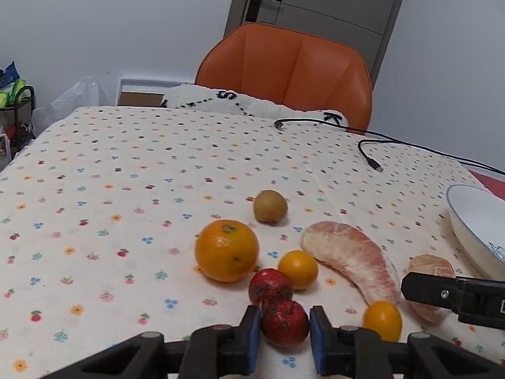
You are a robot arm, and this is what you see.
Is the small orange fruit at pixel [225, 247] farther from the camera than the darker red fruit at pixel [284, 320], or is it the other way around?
the small orange fruit
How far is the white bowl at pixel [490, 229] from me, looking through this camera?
approximately 35.9 centimeters
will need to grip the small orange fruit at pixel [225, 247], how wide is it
approximately 3.8 centimeters
